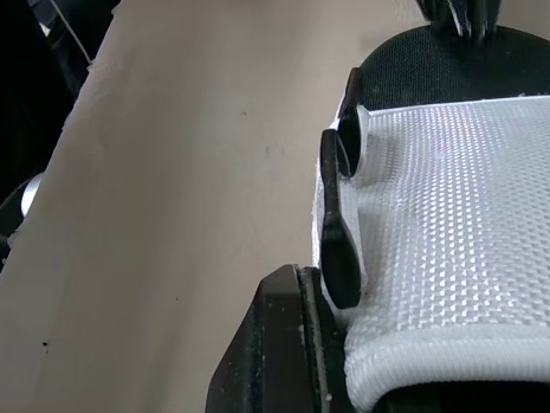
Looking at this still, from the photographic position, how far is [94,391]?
0.418 feet

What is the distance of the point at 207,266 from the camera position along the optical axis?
149 millimetres

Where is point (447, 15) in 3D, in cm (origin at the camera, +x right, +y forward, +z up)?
(4.8, 13.0, 5.3)

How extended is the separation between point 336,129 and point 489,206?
3.7 cm

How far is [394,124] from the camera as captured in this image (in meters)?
0.10

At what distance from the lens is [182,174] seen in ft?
0.59

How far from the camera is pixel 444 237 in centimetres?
6.9

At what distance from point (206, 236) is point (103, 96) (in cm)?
10.6

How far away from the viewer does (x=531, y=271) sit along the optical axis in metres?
0.06

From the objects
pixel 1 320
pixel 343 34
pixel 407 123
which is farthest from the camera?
pixel 343 34

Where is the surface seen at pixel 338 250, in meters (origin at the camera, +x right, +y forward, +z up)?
(0.009, 0.066, -0.006)

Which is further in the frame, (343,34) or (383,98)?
(343,34)

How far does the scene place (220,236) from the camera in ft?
0.51

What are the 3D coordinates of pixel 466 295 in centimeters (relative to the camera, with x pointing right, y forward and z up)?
(2.6, 6.1, -1.2)

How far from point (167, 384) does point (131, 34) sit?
0.648 feet

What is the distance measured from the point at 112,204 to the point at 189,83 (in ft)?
0.24

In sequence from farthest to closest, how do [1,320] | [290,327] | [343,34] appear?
1. [343,34]
2. [1,320]
3. [290,327]

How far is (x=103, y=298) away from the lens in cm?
14.7

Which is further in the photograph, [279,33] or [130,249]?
[279,33]

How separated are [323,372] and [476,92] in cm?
9.1

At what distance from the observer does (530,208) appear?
0.07 metres

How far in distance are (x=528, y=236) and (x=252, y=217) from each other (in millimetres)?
103

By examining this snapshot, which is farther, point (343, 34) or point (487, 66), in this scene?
point (343, 34)
